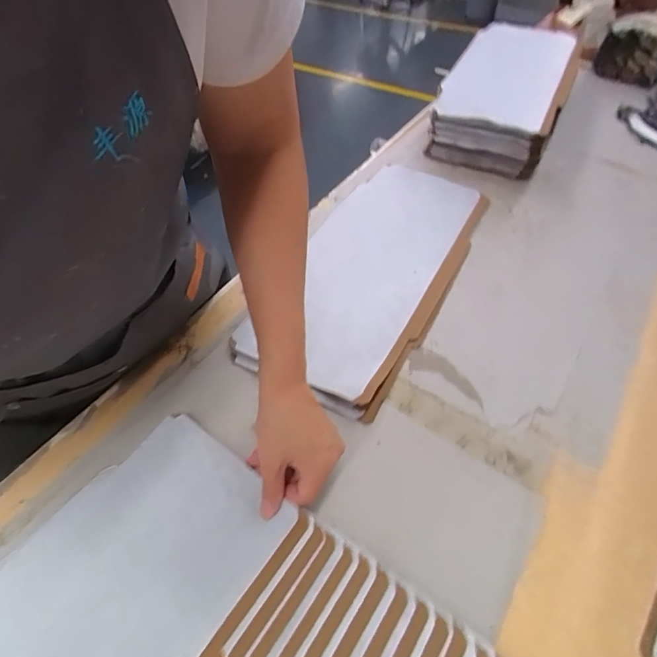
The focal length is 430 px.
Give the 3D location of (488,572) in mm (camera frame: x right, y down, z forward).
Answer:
(129, 196, 349)

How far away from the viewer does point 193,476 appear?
0.398 m

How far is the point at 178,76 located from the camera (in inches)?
8.95

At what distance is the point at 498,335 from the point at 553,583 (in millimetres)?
288

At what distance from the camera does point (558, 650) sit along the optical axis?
1.092 ft

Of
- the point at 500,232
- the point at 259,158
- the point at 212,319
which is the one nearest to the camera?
the point at 259,158

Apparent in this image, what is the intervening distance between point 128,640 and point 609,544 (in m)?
0.404

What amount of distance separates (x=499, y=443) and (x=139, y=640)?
0.351 meters

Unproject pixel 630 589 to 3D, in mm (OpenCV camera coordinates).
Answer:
(246, 213, 354)

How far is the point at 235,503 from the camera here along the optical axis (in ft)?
1.256

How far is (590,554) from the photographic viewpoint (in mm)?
378

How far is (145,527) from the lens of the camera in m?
0.379

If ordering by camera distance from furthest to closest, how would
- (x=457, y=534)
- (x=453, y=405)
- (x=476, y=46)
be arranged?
(x=476, y=46), (x=453, y=405), (x=457, y=534)

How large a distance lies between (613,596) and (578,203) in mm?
559

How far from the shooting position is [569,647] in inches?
13.11

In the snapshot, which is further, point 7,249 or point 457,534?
point 457,534

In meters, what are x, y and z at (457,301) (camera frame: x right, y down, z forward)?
(0.187, -0.040, 0.630)

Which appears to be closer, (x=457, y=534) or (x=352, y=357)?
(x=457, y=534)

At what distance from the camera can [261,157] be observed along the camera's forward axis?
334mm

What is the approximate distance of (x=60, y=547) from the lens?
1.207 ft

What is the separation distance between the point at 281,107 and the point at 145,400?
319mm

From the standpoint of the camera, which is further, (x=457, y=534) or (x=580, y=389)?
(x=580, y=389)

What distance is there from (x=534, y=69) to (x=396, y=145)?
28.5 cm
